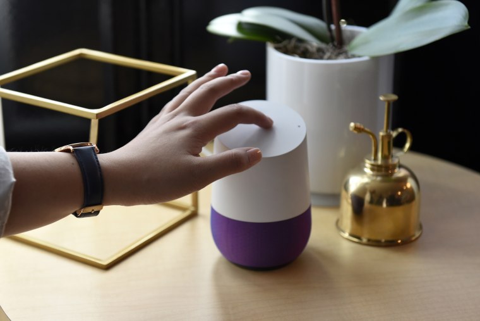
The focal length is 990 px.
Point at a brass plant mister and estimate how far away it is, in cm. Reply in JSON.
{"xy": [381, 192], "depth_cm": 101.3}
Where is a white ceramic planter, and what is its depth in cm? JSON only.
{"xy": [331, 109], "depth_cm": 108.3}
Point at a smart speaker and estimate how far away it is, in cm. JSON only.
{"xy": [264, 192], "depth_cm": 94.2}
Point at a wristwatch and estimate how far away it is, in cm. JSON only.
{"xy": [88, 177], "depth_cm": 86.3}
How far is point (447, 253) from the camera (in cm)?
102.5
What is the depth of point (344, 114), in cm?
108.6
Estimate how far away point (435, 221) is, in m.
1.095
